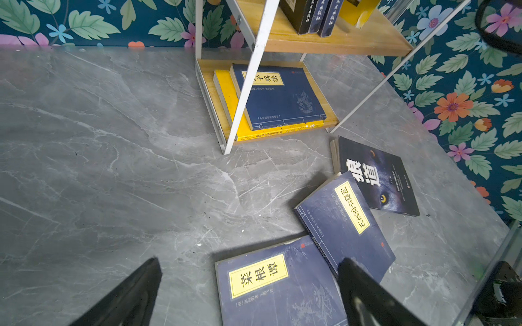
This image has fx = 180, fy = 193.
**Question:** Suppose someone mistakenly exchanged the positions of the thin navy book at x=334, y=213 and the yellow book at x=223, y=84. Would the yellow book at x=223, y=84 end up on the left or right of the thin navy book at x=334, y=213 from this camera's view?
**Answer:** right

**Question:** From the camera's view, which way would the thin navy book at x=334, y=213 have to be slid to move it away from the gripper, right or left?
**Answer:** right

